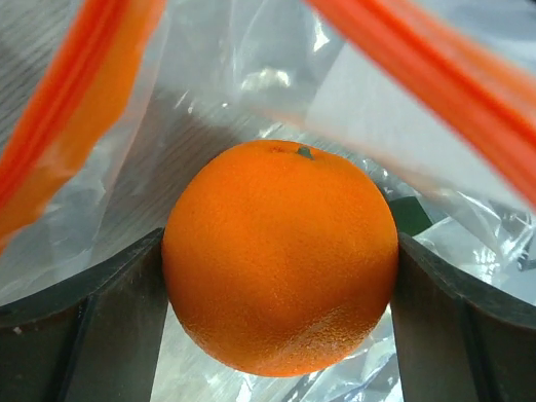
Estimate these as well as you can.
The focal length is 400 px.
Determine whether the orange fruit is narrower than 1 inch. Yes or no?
No.

